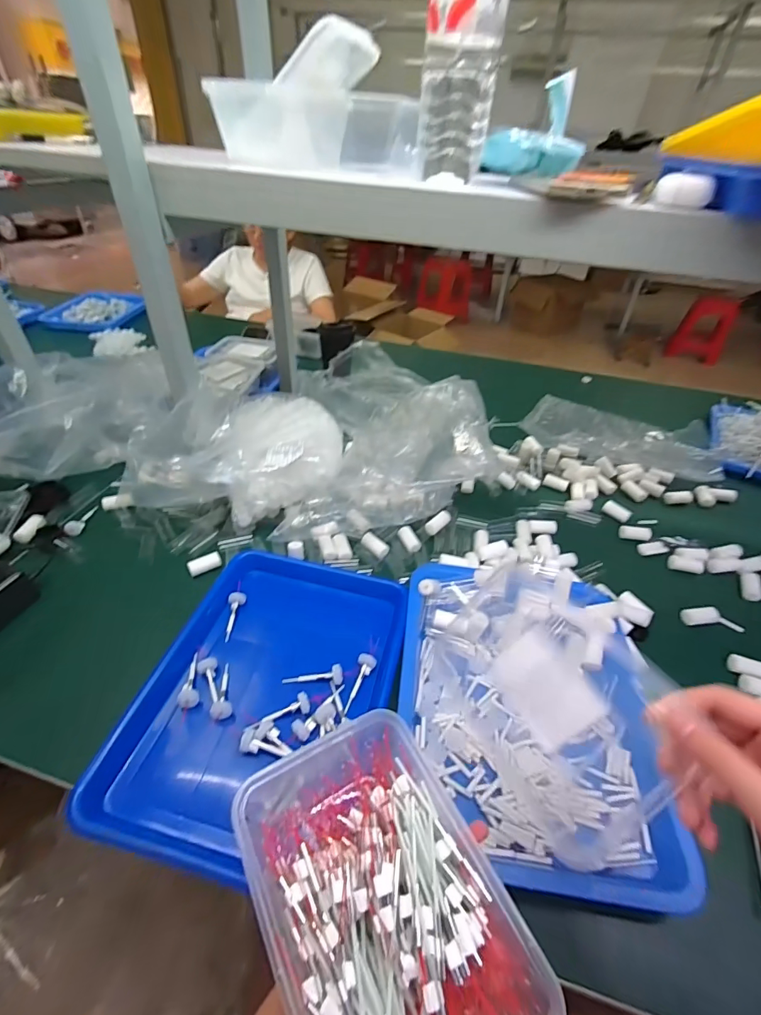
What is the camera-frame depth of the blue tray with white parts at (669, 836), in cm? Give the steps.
Edges: (419, 568), (692, 914)
Real span across the view ≈ 48.0 cm
Span in the image = √((692 - 419)² + (914 - 568)²) = 441 px
Focal length ≈ 430 px
Depth = focal length × real span / span in the image = 430 × 48.0 / 441 = 46.8 cm
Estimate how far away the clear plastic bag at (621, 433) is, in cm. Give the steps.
Edges: (520, 422), (720, 467)
Real span across the view ≈ 43.6 cm
Span in the image = √((720 - 520)² + (467 - 422)²) = 205 px
Depth = focal length × real span / span in the image = 430 × 43.6 / 205 = 91.5 cm
